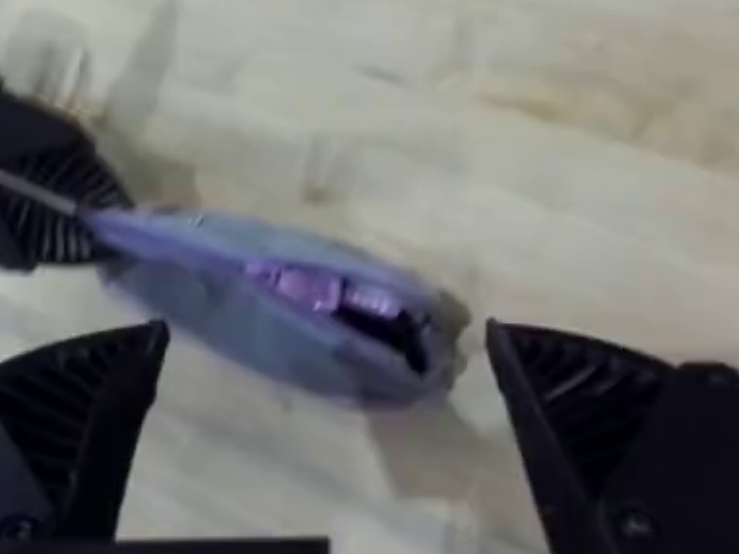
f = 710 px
1. What's the distance to the spot at column 439, row 4 from the camera position? Round it. Spell it out.
forty-three centimetres
2. What's the distance to the spot at column 260, row 80 from the camera position? Round it. Spell it out.
forty-six centimetres
3. What's the distance to the bag at column 257, row 295 from the camera position? Round it. Spell it out.
thirty-four centimetres
4. What's the distance to the spot at column 309, row 16 from the camera position? Round it. Spell it out.
forty-five centimetres
5. What's the distance to the spot at column 334, row 310 from the camera position? Round it. Spell it out.
thirty-three centimetres
6. What's the distance to the spot at column 161, row 514 from the camera position? Round it. Spell it out.
forty-four centimetres
7. What's the depth of the spot at column 662, row 45 in this frame? Round it. Spell it out.
forty centimetres
